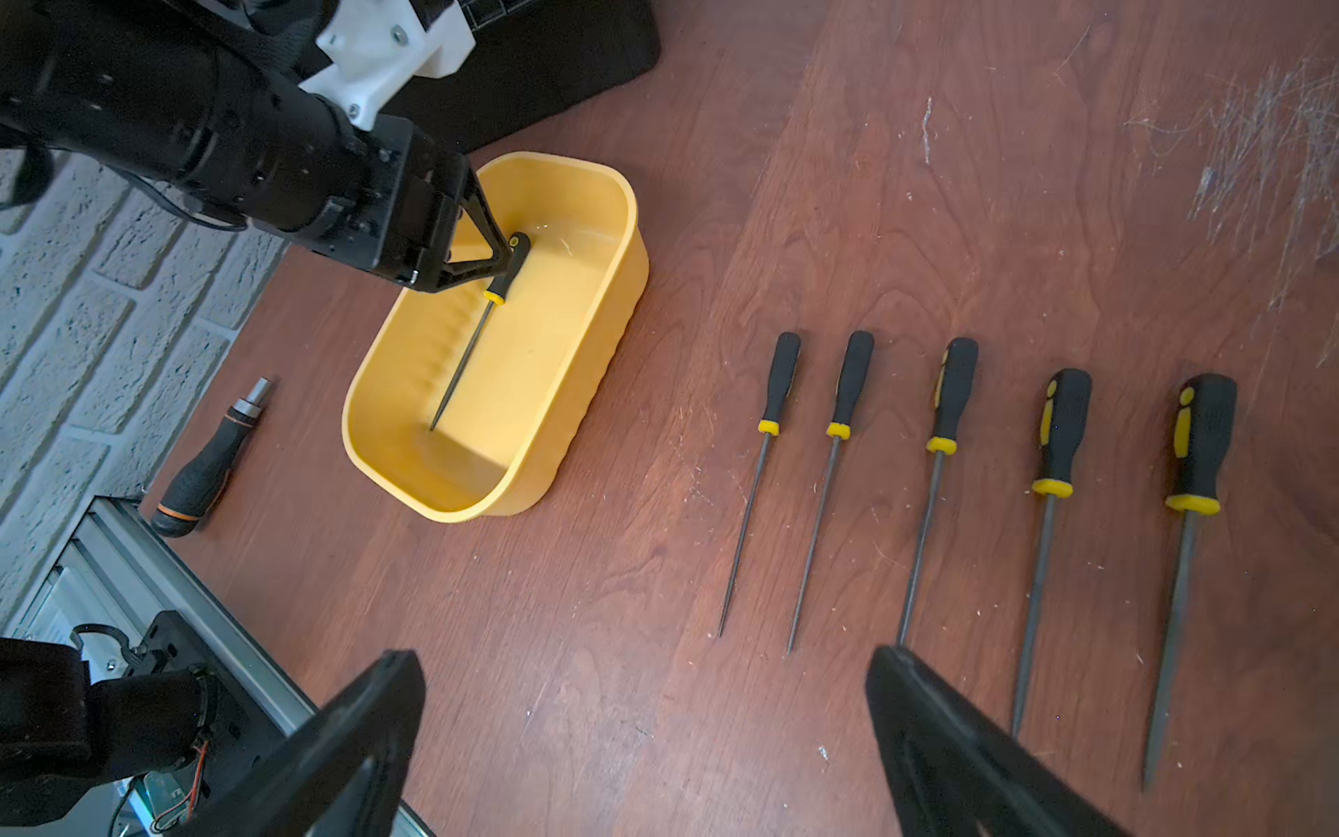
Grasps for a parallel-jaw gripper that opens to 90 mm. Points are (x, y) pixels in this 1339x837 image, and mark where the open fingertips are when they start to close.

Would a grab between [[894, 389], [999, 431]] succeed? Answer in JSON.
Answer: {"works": true}

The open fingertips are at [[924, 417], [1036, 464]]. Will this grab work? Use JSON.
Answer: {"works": false, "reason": "blocked"}

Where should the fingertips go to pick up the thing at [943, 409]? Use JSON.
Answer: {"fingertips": [[908, 429], [976, 444]]}

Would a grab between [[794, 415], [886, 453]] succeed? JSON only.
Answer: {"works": true}

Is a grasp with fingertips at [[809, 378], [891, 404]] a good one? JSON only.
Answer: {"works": true}

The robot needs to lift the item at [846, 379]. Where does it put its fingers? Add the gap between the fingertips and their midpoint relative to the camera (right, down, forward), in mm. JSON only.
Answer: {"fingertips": [[818, 427], [861, 434]], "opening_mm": 24, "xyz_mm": [113, 10, 279]}

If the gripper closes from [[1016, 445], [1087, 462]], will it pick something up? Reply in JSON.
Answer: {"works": true}

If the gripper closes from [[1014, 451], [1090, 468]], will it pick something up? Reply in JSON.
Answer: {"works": true}

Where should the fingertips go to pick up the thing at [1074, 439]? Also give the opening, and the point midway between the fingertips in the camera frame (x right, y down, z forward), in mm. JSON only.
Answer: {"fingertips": [[1007, 464], [1092, 485]], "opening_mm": 35, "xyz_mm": [203, 29, 238]}

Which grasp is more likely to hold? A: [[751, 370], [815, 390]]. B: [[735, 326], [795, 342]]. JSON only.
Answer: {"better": "A", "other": "finger_hits_object"}

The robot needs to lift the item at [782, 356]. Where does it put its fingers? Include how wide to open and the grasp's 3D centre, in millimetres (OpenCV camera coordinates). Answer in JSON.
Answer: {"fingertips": [[741, 427], [803, 434]], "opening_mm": 38, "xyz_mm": [76, 10, 293]}

